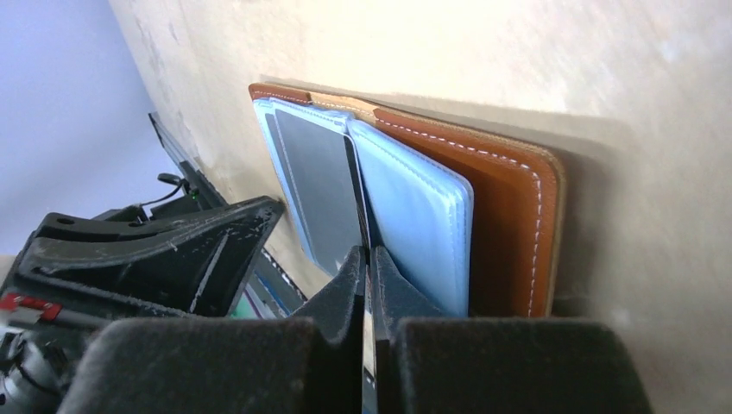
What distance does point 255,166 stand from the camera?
0.848ft

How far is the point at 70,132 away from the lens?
1.918ft

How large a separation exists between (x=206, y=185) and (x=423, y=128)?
16.78 inches

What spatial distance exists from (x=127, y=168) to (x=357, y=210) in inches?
26.96

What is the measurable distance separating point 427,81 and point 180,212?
0.429m

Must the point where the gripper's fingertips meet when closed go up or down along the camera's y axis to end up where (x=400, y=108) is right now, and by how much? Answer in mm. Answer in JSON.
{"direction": "up", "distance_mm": 45}

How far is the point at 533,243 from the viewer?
0.081 m

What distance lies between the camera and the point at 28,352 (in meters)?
0.184

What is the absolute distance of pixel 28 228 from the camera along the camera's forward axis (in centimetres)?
60.9

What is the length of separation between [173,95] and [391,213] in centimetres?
38.1

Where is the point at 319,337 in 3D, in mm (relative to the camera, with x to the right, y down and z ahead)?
(-5, 13, 38)

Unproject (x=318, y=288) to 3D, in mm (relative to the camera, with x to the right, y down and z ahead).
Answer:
(-39, 53, 267)

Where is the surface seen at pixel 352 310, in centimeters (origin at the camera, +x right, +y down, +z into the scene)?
(-0.5, 2.1, 8.3)

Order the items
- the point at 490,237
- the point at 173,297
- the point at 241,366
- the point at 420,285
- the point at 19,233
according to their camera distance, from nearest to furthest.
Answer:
the point at 241,366 → the point at 490,237 → the point at 420,285 → the point at 173,297 → the point at 19,233

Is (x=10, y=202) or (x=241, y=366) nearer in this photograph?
(x=241, y=366)

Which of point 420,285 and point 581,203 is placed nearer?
point 581,203

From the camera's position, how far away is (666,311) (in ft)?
0.230

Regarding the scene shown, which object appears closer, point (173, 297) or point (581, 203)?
point (581, 203)

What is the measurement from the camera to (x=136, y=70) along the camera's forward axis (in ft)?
1.964

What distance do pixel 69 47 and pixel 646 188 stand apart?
0.717m

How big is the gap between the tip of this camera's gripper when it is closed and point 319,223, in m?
0.036

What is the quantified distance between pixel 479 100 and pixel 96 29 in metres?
0.675

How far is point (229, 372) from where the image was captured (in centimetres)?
3.1

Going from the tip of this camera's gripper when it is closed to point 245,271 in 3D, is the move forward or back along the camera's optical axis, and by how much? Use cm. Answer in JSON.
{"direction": "forward", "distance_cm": 8.5}

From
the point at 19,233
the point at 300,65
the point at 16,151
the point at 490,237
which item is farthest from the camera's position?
the point at 19,233

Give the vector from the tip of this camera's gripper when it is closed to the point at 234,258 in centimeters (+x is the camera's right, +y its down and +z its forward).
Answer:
(-8.4, 1.3, 8.2)

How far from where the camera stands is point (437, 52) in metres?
0.088
